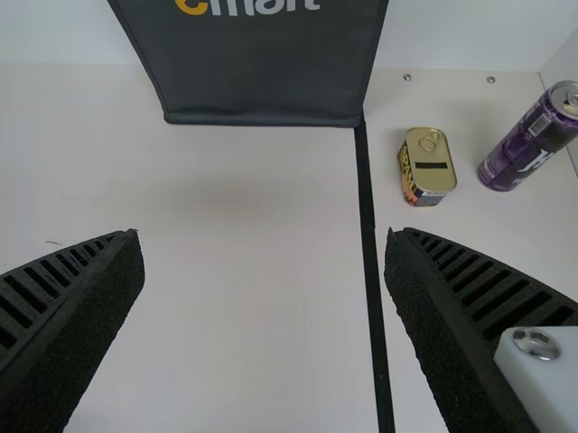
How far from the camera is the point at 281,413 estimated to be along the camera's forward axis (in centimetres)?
38.2

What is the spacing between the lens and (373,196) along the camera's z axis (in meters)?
0.497

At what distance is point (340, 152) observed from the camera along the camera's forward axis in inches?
20.79

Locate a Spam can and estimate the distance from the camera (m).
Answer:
(426, 167), 0.463 m

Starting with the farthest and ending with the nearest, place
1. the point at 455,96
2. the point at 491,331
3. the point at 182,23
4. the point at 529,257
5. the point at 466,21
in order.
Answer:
1. the point at 455,96
2. the point at 466,21
3. the point at 529,257
4. the point at 182,23
5. the point at 491,331

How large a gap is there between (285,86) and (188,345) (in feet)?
1.163

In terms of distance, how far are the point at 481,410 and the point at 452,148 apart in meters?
0.537

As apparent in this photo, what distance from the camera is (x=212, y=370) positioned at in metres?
0.399

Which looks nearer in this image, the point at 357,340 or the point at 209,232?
the point at 357,340

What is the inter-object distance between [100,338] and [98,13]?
1.963 ft

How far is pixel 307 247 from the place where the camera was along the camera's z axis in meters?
0.463

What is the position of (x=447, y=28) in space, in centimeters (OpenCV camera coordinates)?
(24.2, -28.8, 53.8)

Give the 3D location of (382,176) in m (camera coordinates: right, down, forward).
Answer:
(0.133, -0.057, 0.511)

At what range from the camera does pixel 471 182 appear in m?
0.508

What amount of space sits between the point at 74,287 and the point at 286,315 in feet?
1.190

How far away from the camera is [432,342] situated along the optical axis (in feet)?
0.265

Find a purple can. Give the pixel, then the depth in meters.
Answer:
[534,139], 0.399 meters

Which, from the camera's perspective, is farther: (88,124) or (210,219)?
(88,124)

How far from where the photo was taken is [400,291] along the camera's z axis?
10.2 centimetres
